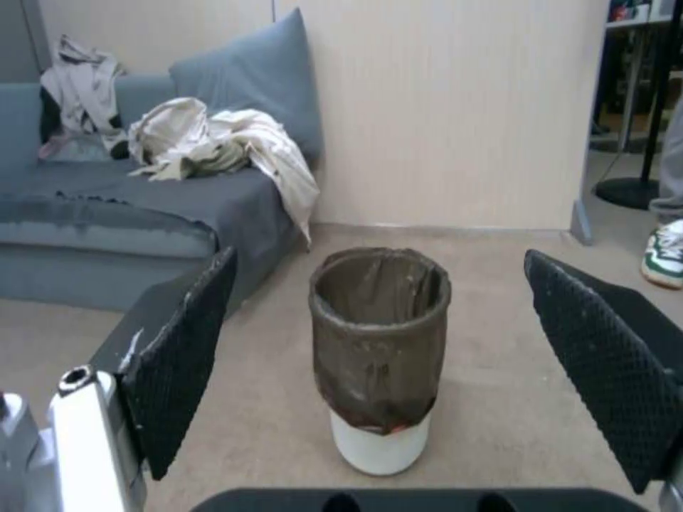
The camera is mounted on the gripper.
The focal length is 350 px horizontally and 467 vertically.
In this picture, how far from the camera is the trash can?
0.759m
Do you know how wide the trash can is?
0.220m
